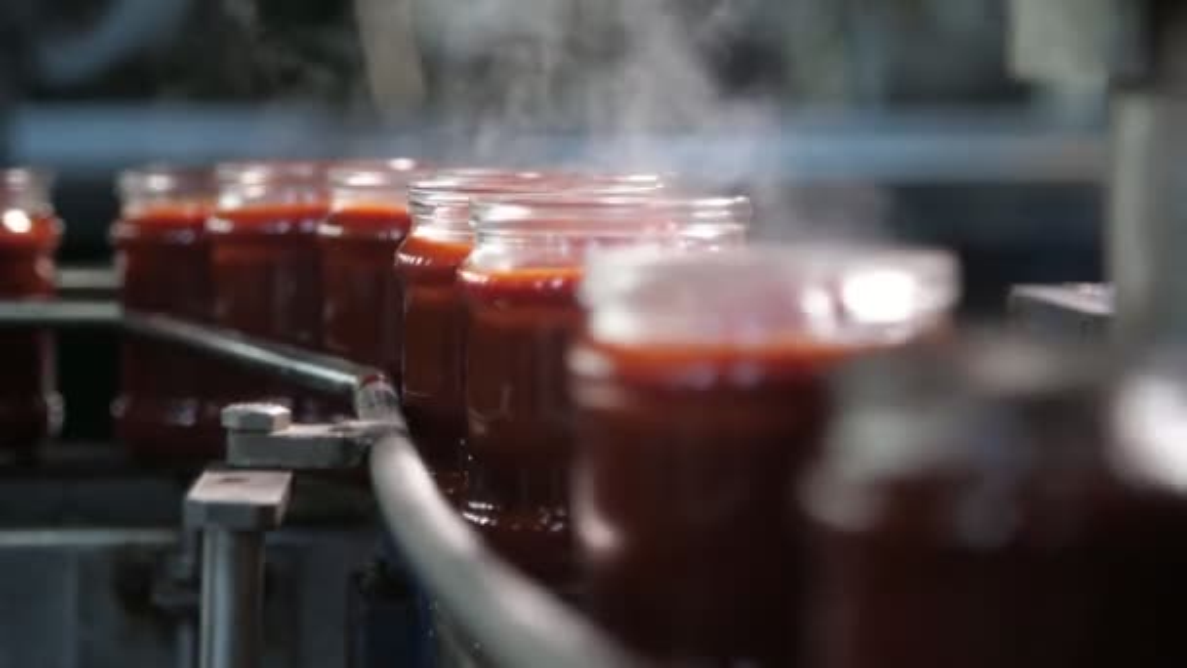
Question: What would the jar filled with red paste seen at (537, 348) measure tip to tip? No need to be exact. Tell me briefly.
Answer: I'd guess 10 centimetres.

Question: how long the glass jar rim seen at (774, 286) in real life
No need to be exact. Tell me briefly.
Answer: I make the glass jar rim seen at (774, 286) about 9 centimetres.

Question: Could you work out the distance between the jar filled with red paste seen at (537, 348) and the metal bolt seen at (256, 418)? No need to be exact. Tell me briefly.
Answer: The distance is about 11 centimetres.

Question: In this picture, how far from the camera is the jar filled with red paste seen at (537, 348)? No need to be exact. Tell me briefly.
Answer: Roughly 86 centimetres from the viewpoint.

